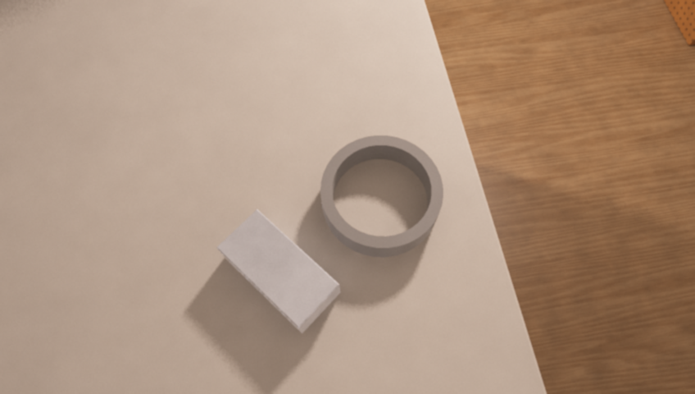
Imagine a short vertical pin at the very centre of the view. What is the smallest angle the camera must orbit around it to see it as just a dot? 23 deg
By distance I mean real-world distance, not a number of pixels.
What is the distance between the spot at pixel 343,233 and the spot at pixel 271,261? 5.6 cm
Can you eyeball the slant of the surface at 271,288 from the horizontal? 0 deg
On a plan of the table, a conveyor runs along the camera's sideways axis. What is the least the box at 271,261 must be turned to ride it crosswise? 46 deg
